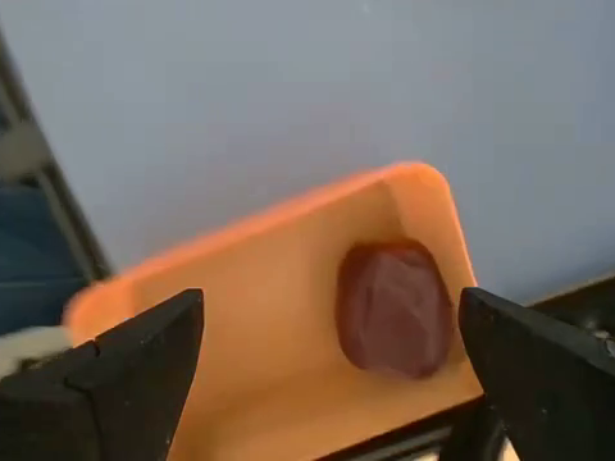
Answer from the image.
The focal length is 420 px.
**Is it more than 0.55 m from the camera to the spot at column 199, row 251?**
No.

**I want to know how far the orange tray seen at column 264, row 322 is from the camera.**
Maybe 28.3 cm.

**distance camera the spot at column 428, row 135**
About 26.5 cm.

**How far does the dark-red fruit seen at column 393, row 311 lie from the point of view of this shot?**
Somewhere near 23.6 cm.

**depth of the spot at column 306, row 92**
The spot at column 306, row 92 sits about 25.3 cm away.

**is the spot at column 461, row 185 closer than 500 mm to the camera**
Yes.

